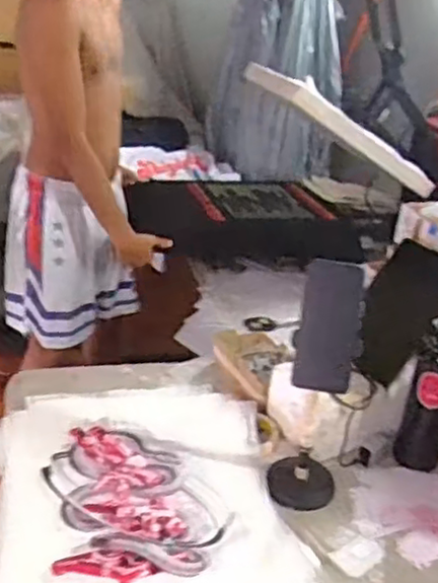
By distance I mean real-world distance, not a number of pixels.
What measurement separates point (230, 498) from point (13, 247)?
1054 millimetres

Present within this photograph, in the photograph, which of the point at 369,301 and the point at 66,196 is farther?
the point at 66,196

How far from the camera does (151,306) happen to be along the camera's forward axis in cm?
244.4

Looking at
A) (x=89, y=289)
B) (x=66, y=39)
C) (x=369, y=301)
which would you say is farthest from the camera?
(x=89, y=289)

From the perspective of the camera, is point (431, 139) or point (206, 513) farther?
point (431, 139)

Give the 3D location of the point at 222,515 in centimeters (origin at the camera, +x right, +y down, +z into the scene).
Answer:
(0.5, 33.0, 101.9)

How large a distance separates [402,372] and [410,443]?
0.435 ft

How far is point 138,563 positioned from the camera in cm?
91.8

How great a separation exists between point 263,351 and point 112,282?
2.347ft

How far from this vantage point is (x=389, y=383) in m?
1.18

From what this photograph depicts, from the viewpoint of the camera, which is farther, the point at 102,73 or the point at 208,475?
the point at 102,73

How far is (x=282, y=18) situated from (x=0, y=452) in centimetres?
204.7

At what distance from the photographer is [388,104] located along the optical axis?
2056mm

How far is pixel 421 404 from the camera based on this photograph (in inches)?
44.64

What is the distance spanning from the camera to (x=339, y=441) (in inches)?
44.99

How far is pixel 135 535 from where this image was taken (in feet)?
3.15

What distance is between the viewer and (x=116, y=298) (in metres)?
2.05

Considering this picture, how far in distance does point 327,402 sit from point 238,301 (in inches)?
25.11

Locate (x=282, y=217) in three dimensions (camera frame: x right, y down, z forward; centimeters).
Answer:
(18.7, -21.6, 207.2)

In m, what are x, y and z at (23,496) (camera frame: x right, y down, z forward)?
(-0.282, 0.297, 1.009)

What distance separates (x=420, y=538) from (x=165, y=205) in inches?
64.64

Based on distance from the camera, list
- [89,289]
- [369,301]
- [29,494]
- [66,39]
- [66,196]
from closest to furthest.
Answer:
[29,494] < [369,301] < [66,39] < [66,196] < [89,289]

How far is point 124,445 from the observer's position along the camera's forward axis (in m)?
1.13
